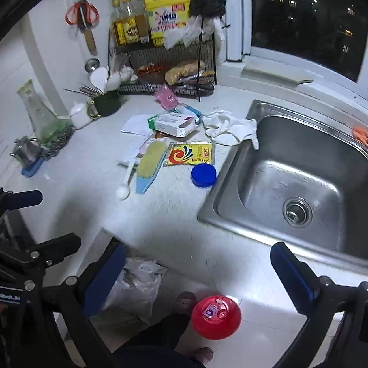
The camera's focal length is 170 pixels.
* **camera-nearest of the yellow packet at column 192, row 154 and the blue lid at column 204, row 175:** the blue lid
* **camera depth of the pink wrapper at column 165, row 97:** 435 mm
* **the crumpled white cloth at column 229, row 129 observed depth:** 323 mm
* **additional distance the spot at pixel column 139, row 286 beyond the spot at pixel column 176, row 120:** 354 mm
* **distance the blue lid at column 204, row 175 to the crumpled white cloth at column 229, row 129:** 119 mm
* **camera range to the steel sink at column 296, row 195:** 440 mm
